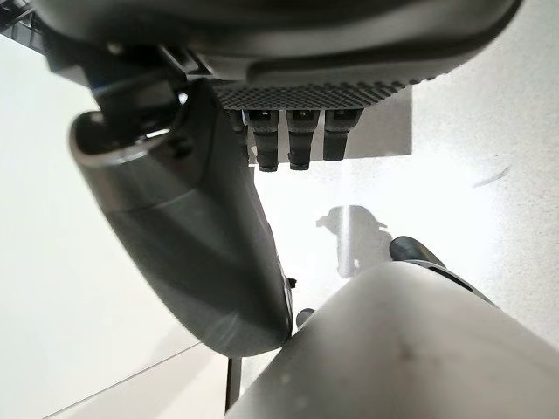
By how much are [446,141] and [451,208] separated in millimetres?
151

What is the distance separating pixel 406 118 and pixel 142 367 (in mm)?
737

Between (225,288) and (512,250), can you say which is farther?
(512,250)

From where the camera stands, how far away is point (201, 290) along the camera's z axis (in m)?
0.066

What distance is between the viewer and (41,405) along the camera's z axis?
0.292 meters

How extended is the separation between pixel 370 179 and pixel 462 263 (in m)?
0.268

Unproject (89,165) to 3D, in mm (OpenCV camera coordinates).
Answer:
(-33, -9, 46)

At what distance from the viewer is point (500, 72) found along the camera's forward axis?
1.860 feet

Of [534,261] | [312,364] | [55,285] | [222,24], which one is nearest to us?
[222,24]

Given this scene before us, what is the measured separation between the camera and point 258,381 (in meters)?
0.101

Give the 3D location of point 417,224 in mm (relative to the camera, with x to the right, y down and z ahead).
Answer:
(314, 14, 602)

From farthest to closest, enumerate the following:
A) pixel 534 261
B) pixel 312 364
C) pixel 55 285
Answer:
pixel 534 261
pixel 55 285
pixel 312 364

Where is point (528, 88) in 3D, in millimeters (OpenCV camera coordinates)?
(522, -272, 546)

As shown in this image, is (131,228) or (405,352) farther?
(405,352)

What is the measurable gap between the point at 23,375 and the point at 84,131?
1.245ft

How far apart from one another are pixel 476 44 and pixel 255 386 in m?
0.120

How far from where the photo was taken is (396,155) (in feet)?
2.076

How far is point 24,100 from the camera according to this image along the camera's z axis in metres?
0.301

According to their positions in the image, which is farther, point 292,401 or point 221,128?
point 292,401

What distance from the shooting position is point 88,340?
34.8 centimetres

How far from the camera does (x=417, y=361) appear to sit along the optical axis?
3.85 inches

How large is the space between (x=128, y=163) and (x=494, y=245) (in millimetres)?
695

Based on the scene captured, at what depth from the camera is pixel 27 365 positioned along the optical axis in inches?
11.16
